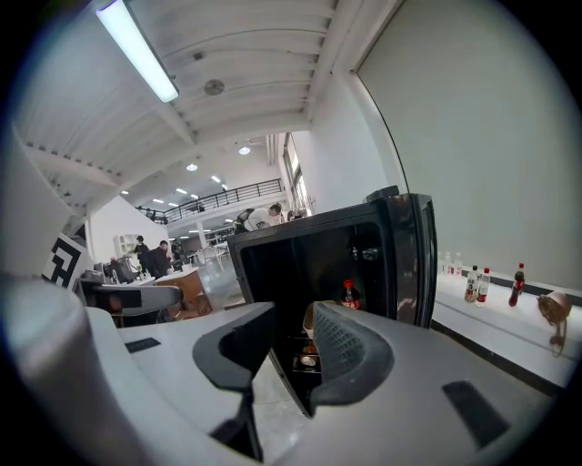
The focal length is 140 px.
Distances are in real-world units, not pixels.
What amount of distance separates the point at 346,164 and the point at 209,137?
2.305m

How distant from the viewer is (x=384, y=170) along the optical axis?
1068 mm

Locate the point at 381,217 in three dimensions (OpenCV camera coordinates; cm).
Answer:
(15.4, -3.2, 22.1)

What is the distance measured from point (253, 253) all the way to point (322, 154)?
91.40 inches

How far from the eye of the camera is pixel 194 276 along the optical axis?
6.354ft

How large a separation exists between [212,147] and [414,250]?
2951 mm

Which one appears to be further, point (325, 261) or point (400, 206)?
point (325, 261)

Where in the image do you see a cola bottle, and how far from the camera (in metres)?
[347,294], 0.421 metres

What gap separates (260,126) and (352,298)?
9.155 ft

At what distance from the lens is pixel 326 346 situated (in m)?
0.091

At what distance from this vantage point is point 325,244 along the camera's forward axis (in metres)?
0.596

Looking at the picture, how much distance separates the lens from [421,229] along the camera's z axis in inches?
6.31

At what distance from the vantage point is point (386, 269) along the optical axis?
0.240 metres

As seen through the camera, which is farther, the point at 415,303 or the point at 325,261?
the point at 325,261

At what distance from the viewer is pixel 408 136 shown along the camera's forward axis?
864 mm

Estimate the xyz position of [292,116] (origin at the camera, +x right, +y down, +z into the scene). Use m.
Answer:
(-0.047, -2.213, 2.094)

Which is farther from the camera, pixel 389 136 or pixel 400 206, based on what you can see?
pixel 389 136

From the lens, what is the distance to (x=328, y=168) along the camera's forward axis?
2.058 m
